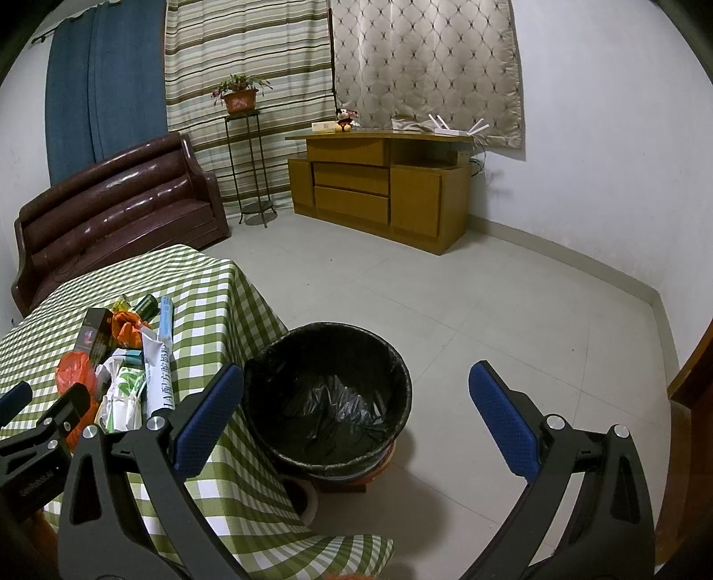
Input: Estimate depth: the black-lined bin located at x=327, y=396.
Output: around 42.5 cm
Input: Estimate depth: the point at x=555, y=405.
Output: around 71.2 cm
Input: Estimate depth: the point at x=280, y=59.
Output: around 168.5 cm
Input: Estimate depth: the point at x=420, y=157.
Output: around 159.2 cm
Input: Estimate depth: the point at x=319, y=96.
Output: around 198.2 cm
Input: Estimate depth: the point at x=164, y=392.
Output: around 16.7 cm
